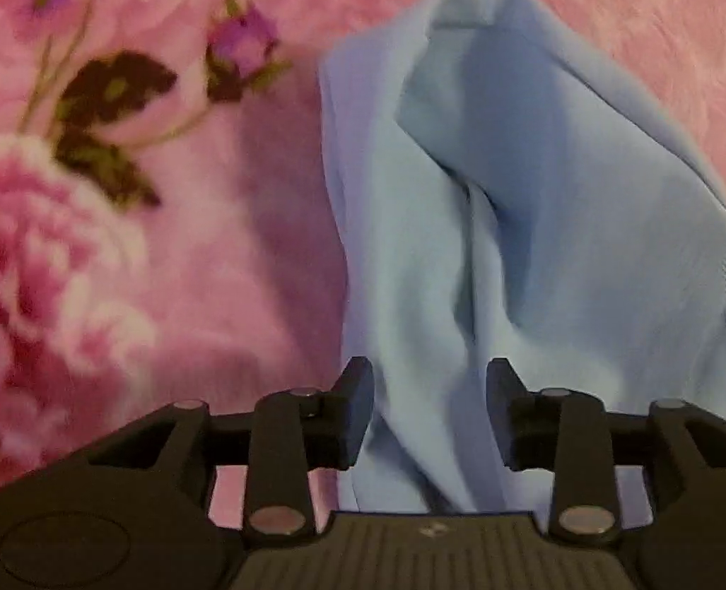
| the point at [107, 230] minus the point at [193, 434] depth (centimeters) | 10.3 |
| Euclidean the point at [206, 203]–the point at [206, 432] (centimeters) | 13.8 |
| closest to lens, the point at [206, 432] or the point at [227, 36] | point at [206, 432] |
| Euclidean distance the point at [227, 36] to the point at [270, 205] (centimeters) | 7.9 |
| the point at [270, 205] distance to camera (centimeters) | 22.4 |
